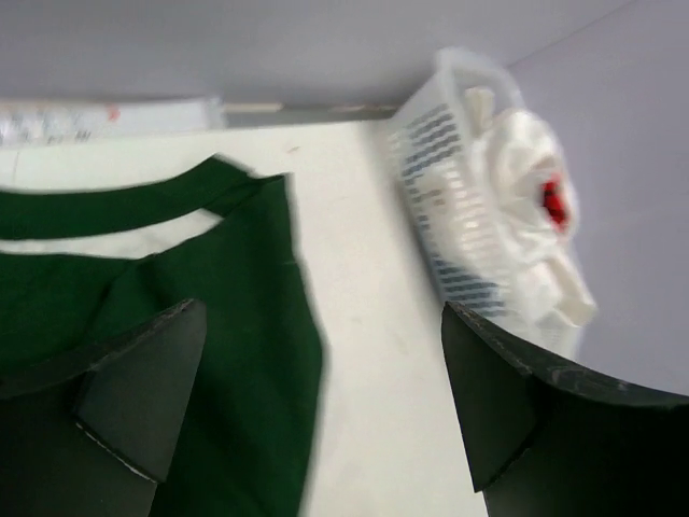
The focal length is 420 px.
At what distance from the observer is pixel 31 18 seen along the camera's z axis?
17.1 centimetres

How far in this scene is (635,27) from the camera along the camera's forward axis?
0.49 meters

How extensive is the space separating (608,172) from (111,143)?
580 mm

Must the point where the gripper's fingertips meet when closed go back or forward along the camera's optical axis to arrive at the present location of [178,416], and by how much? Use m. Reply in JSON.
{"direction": "back", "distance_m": 0.024}

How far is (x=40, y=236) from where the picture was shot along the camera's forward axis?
19.8 cm

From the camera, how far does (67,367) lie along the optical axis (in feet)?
0.28

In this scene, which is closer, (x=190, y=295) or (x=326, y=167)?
(x=190, y=295)

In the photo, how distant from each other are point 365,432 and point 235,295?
0.16 m

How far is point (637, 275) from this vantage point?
0.56m

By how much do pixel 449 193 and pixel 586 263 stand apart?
30.6 cm

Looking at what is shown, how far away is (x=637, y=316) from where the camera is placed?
0.58m

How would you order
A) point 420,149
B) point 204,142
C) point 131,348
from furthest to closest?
point 420,149, point 204,142, point 131,348

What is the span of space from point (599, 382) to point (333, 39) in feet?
0.95

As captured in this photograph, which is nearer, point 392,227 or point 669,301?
point 392,227

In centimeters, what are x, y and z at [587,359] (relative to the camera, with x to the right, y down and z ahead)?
(37.7, 14.5, 63.0)

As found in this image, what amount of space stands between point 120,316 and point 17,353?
44 millimetres

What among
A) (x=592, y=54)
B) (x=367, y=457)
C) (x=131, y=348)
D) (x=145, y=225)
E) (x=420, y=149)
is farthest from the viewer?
(x=592, y=54)

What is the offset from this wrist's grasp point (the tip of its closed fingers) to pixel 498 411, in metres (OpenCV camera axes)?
(0.042, 0.017, -0.054)

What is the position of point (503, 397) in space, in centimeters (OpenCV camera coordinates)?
(3.7, 3.0, 9.3)

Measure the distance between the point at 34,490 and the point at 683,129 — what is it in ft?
2.15

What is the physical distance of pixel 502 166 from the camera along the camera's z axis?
1.371ft

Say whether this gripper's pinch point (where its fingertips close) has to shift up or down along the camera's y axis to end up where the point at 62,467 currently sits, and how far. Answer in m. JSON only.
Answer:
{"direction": "down", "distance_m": 0.020}

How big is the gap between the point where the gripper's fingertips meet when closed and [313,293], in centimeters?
17.9

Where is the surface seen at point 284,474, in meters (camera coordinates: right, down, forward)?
(-0.031, 0.127, 0.252)

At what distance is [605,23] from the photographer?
0.51 meters

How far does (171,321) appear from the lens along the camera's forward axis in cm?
12.1
